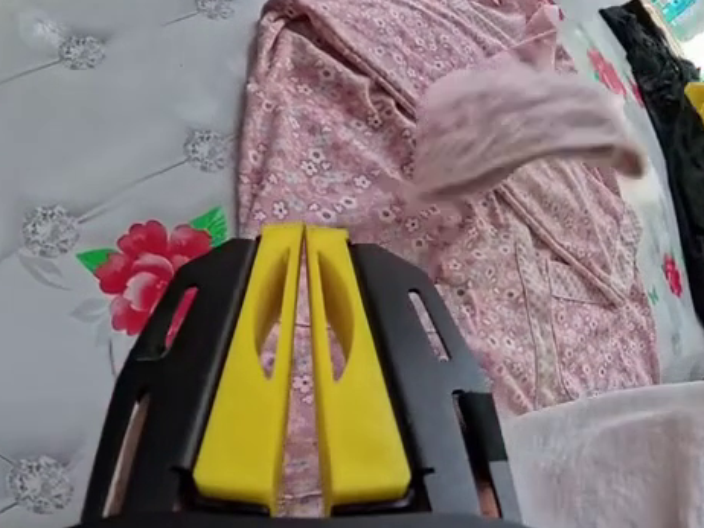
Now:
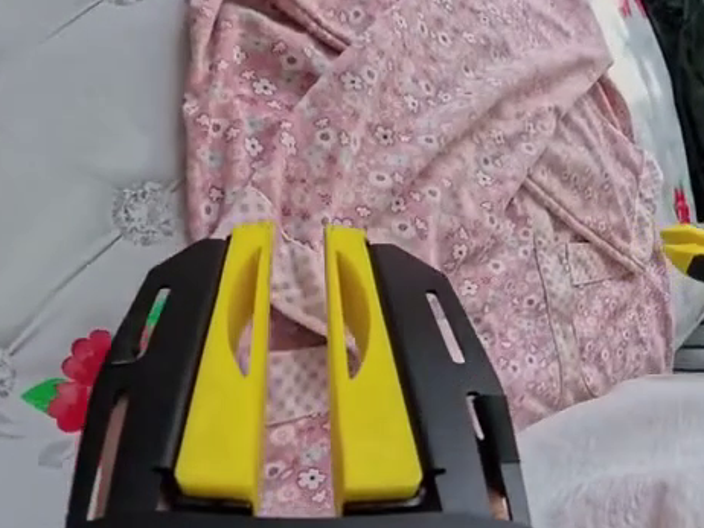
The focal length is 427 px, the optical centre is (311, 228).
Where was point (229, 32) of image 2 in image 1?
[284, 46]
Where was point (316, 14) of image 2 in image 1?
[349, 44]
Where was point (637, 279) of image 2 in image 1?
[619, 310]
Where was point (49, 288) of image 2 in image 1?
[125, 183]
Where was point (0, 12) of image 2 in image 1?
[124, 3]
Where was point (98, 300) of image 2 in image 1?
[159, 200]
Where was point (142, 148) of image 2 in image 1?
[212, 107]
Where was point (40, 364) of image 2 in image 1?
[100, 235]
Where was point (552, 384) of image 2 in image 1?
[528, 369]
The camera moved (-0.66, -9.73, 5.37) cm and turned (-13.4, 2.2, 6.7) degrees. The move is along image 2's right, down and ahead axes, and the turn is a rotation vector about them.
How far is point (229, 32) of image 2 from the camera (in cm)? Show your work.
Match in image 1: (284, 46)
Lens distortion: too large to triangulate
Estimated depth ≈ 21.5 cm
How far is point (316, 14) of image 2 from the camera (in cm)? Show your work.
Match in image 1: (349, 44)
Lens distortion: too large to triangulate
Estimated depth ≈ 23.6 cm
